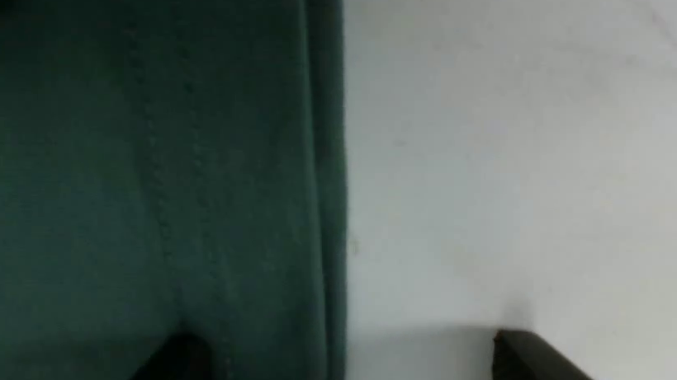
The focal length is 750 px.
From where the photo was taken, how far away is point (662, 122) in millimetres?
102

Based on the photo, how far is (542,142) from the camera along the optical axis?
0.341 ft

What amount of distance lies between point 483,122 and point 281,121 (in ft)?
0.090

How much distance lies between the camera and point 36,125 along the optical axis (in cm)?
10.0

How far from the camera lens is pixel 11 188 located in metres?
0.104

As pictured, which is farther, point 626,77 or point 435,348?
point 435,348

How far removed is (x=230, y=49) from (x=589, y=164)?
0.170ft

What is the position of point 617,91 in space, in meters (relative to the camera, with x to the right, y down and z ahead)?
(0.037, -0.013, 0.100)

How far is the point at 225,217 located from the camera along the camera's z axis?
0.346 feet

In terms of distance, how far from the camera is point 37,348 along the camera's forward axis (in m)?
0.115

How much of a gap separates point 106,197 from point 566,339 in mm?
74

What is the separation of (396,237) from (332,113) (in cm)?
2.2

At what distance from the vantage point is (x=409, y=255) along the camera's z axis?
0.112 meters

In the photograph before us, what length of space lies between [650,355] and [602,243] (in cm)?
2.4

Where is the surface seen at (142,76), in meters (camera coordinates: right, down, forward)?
(-0.026, -0.015, 0.098)

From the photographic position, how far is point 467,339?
0.392 feet

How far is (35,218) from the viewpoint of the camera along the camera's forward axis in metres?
0.106

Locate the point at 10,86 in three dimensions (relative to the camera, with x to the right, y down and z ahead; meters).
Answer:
(-0.043, -0.014, 0.098)
